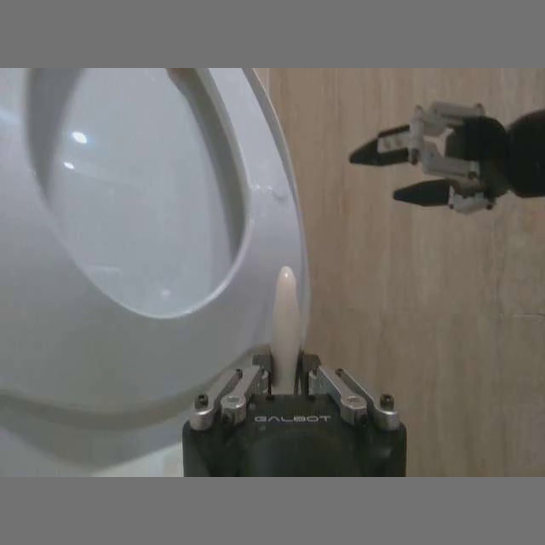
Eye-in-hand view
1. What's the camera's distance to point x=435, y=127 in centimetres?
22.3 centimeters
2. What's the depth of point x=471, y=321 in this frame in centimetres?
50.3 centimeters
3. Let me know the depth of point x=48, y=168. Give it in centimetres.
23.8 centimeters
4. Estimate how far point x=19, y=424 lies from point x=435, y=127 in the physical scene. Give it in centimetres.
36.2 centimeters
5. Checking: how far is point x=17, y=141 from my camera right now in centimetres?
18.1 centimeters
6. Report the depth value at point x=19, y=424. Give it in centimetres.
20.2 centimeters
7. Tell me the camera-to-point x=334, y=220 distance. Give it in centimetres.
73.7 centimeters
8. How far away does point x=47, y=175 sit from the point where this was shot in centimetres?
23.8 centimeters
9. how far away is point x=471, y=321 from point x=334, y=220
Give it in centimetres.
35.4 centimeters
